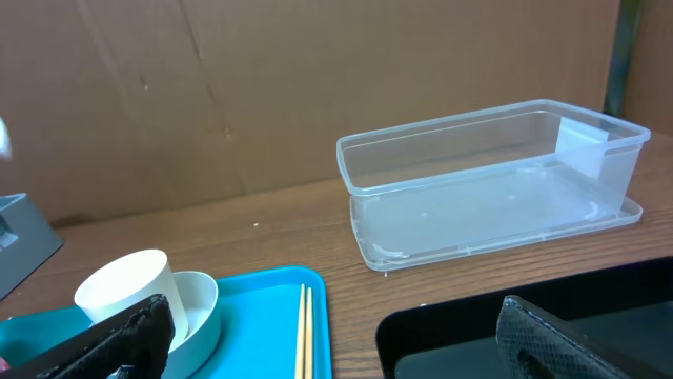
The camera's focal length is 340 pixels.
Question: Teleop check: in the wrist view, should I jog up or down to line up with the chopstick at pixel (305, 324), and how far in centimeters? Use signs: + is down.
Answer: 18.5

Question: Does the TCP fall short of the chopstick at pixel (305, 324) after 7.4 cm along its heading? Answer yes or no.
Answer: yes

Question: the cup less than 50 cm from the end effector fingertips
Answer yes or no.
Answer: yes

